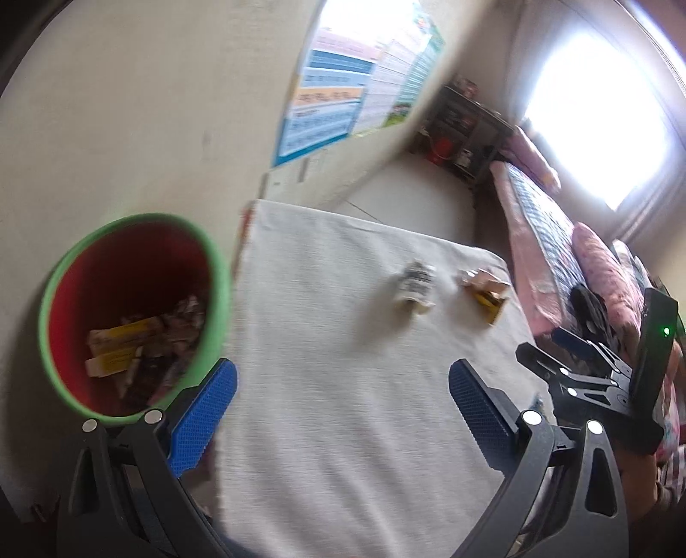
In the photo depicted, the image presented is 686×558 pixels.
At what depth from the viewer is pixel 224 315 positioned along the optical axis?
21.3 cm

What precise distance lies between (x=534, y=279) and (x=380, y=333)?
0.603 meters

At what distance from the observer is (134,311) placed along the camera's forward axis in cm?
32.1

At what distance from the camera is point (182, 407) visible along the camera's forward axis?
0.070 meters

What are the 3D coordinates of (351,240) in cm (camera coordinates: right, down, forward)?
(1.3, -7.5, 39.6)

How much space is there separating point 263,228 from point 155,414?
317 millimetres

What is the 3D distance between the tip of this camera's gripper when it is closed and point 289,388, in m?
0.137

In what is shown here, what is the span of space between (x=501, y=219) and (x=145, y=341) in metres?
1.485

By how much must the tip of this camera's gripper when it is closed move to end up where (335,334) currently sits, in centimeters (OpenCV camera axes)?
(-0.9, 1.6, 16.4)

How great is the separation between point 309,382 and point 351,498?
12.9cm

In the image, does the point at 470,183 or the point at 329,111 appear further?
the point at 470,183

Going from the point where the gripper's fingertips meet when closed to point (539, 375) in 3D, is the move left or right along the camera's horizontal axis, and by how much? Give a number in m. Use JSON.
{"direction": "right", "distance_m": 0.148}

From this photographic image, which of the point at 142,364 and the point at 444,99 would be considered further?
the point at 444,99

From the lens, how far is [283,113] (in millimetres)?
436

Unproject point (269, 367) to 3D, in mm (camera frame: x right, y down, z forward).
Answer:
(-74, 76, 246)

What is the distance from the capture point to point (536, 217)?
0.872 meters

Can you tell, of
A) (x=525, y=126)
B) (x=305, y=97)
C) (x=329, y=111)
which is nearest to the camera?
(x=305, y=97)

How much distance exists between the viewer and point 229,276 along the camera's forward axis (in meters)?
0.243

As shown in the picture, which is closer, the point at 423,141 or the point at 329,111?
the point at 329,111

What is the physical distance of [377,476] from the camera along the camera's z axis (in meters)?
0.214

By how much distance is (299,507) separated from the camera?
17.4 cm

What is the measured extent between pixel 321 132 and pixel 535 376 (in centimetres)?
76.0

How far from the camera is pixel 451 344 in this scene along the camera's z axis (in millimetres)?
347

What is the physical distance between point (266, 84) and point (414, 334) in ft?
1.518

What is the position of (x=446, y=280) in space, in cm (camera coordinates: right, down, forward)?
(17.3, -1.5, 42.2)

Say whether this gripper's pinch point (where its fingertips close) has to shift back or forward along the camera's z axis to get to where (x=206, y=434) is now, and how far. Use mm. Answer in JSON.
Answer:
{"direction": "back", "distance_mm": 53}

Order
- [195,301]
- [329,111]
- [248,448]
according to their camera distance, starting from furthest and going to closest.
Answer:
[329,111] → [195,301] → [248,448]
